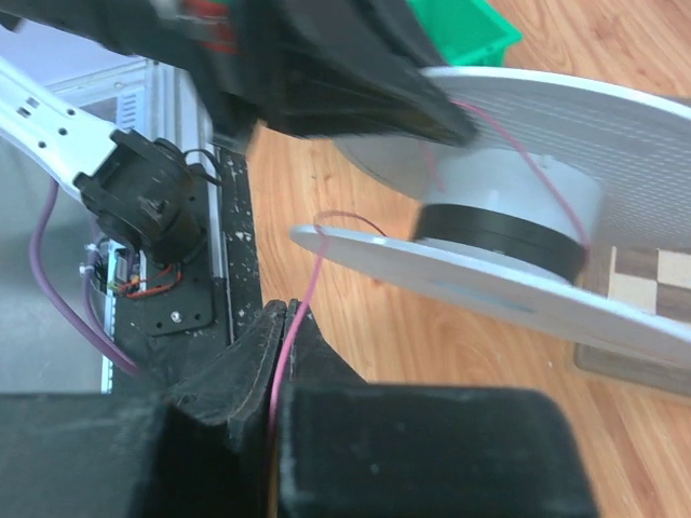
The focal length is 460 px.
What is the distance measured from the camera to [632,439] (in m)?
0.37

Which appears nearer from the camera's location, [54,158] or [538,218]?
[538,218]

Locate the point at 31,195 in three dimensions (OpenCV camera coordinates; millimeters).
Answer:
(-389, -78, 536)

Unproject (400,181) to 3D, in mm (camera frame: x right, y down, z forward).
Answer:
(30, -44, 267)

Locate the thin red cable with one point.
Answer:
(289, 342)

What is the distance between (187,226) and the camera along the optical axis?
1.423 feet

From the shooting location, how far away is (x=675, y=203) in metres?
0.19

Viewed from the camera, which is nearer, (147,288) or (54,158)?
(54,158)

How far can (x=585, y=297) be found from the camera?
138 mm

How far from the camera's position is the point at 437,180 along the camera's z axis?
0.23 m

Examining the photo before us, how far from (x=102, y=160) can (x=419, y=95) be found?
284mm

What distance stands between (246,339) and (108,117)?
596 millimetres

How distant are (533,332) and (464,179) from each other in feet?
0.82

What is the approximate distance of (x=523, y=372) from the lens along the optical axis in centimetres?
40.0

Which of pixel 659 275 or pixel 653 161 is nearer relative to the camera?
pixel 653 161

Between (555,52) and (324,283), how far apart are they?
14.79 inches

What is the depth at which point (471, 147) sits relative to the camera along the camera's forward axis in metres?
0.20

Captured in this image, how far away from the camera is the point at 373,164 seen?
261 millimetres
